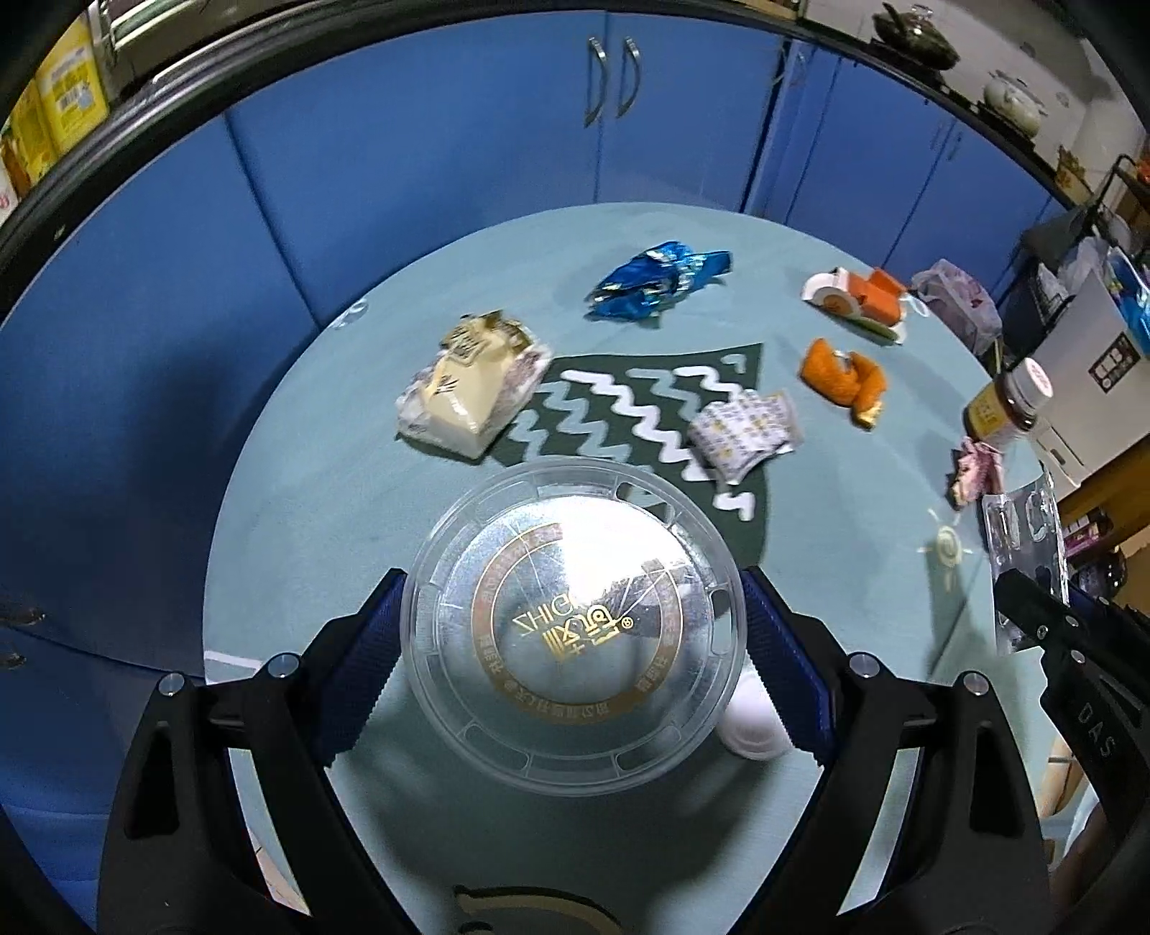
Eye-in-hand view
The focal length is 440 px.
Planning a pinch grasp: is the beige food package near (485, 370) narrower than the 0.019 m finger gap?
No
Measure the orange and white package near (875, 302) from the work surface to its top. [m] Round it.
I'd say 0.03 m.
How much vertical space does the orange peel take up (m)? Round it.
Its top is 0.02 m up.
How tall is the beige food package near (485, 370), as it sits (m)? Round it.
Its top is 0.03 m up.
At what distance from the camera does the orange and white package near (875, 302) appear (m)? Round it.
0.22 m, roughly.
